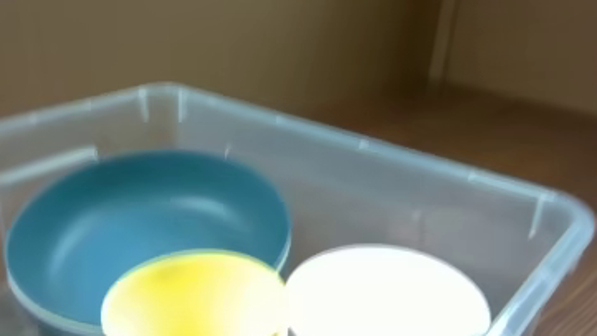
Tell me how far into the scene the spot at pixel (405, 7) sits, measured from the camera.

99.5 centimetres

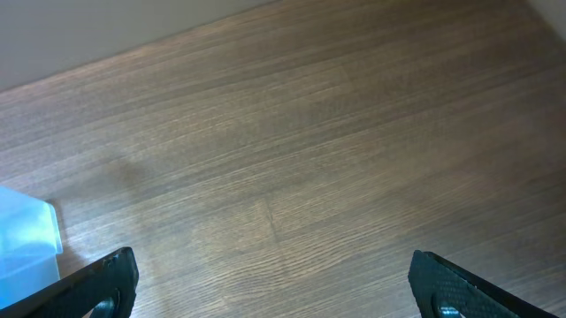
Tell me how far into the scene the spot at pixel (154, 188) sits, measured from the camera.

35.5 centimetres

